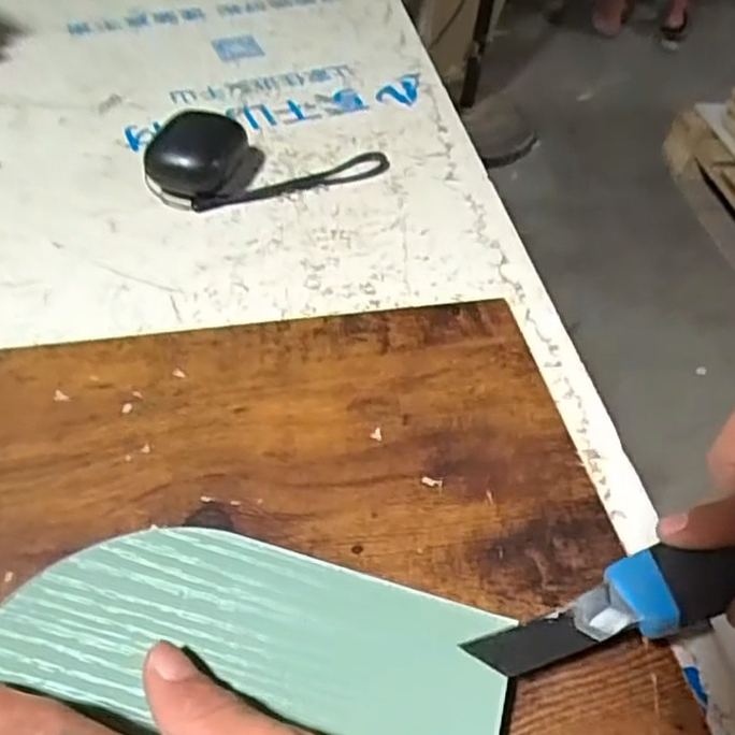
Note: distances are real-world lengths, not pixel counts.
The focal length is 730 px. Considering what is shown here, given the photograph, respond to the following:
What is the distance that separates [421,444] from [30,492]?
0.162 meters

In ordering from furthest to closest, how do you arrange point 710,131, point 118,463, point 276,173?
1. point 710,131
2. point 276,173
3. point 118,463

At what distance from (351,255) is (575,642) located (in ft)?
0.762

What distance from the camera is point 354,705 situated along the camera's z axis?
0.770ft

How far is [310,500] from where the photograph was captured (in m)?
0.298

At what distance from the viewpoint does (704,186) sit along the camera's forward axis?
1.953 metres

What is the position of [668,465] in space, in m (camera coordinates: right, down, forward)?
(0.516, 0.168, 1.249)

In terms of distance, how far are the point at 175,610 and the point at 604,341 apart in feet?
5.060

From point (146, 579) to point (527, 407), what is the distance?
18.0 cm

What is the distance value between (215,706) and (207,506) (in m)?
0.092

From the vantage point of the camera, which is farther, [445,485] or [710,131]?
[710,131]

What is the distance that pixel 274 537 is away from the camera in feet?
0.936

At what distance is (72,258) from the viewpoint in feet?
1.272

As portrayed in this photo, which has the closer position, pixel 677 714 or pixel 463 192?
pixel 677 714

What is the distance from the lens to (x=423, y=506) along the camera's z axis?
30.0 centimetres

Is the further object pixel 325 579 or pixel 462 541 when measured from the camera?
pixel 462 541

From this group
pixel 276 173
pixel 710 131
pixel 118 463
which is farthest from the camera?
pixel 710 131

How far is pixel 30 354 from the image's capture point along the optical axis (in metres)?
0.336

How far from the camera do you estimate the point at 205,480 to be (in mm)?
301

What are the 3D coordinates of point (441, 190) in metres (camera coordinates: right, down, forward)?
(0.045, -0.109, 0.449)

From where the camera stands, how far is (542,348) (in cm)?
36.5

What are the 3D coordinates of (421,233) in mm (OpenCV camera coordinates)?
(31, -76, 416)

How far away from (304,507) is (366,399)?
6.2cm
